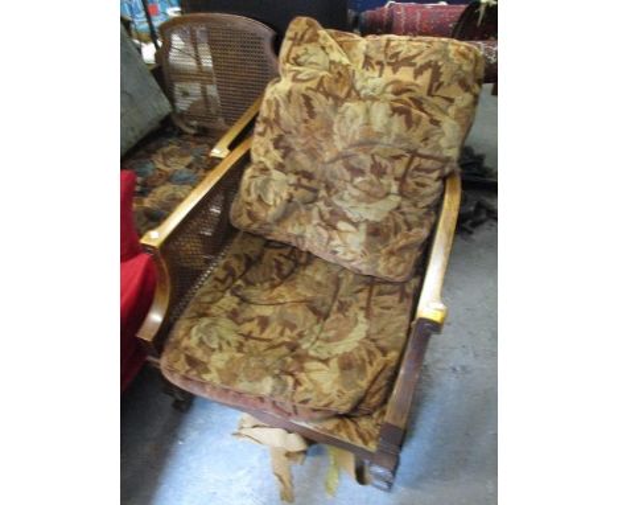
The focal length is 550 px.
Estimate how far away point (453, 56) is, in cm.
116.3
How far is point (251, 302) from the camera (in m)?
1.264
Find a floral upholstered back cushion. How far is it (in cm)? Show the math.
Position in the image: (358, 144)
Edge pixels: (300, 247), (421, 38)
Apparent size = √((421 − 300)² + (247 − 38)²) = 241 px
True size ≈ 54.3 cm
Depth = focal length × true size / apparent size = 550 × 54.3 / 241 = 123.9 cm
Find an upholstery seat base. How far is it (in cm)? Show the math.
Position in the image: (291, 333)
Edge pixels: (172, 331), (404, 336)
Apparent size = √((404 − 172)² + (336 − 331)²) = 232 px
True size ≈ 49.7 cm
Depth = focal length × true size / apparent size = 550 × 49.7 / 232 = 117.8 cm
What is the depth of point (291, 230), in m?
1.344
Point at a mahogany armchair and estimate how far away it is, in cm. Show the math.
Position in the image: (357, 259)
Edge pixels: (262, 418), (392, 37)
Apparent size = √((392 − 262)² + (418 − 37)²) = 403 px
True size ≈ 89.2 cm
Depth = focal length × true size / apparent size = 550 × 89.2 / 403 = 121.7 cm
